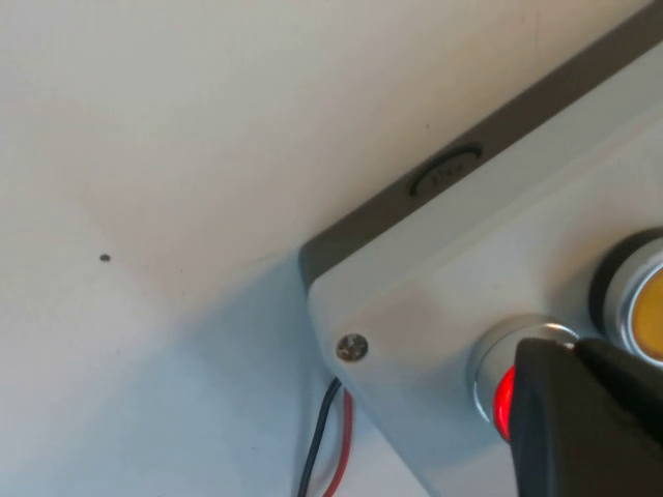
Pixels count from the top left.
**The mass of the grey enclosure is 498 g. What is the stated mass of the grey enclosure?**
498 g

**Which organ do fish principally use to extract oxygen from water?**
Gills

**Work out how far the point at [503, 398] is from the camera's viewpoint. (Unit: cm) Just the number.**
12.4

**What distance separates point [382, 354] from the camera in cm? Just the number.**
13.2

**Tell me if point [150, 388] is nearer to the camera than 37 cm. Write 1 for yes and 0 for no.**
1

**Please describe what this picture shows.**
The picture shows a close view of a grey control box with push buttons on a pale surface, with two wires beside it and a dark gripper reaching in at the lower right.

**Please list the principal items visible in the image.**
Control box, push buttons, screw, wires, gripper

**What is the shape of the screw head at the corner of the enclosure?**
The screw head is round.

